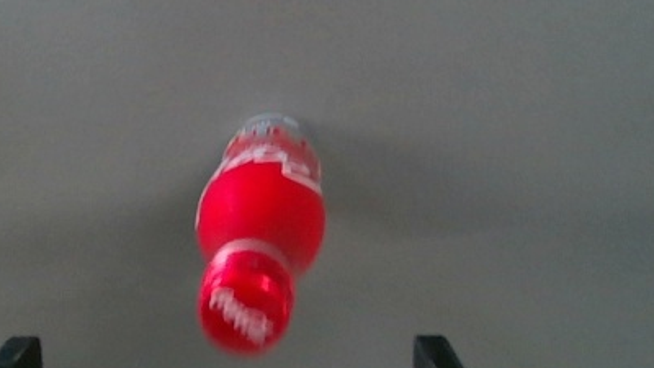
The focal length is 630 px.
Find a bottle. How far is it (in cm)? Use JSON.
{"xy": [262, 211], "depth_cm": 21.0}
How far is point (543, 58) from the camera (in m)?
0.332
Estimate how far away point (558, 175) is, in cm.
34.4
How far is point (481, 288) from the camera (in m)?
0.357
